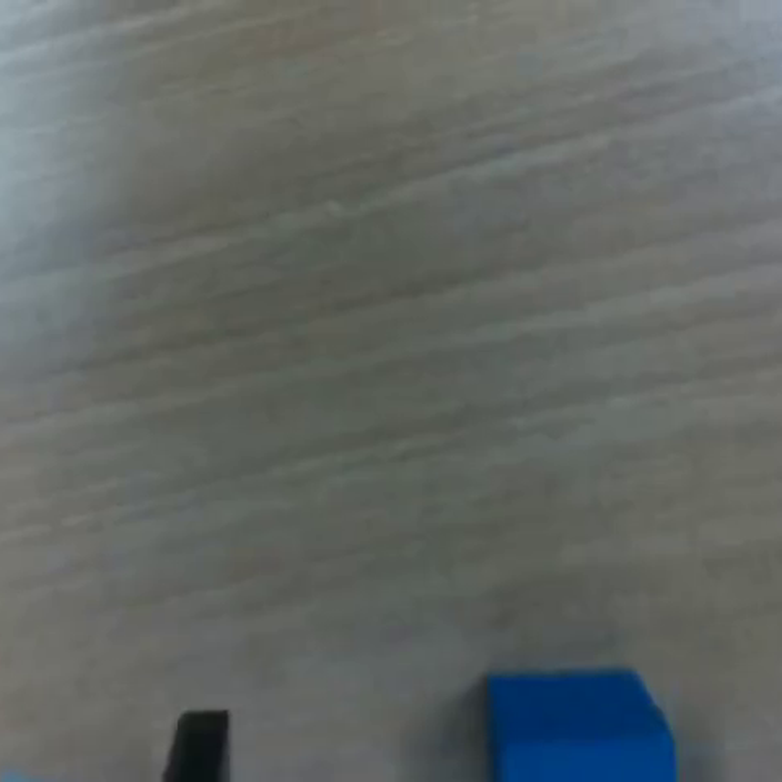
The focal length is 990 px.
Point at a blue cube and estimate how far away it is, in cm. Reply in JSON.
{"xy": [574, 725], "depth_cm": 15.1}
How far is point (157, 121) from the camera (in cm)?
16.8
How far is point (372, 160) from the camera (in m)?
0.167
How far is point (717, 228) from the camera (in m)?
0.164
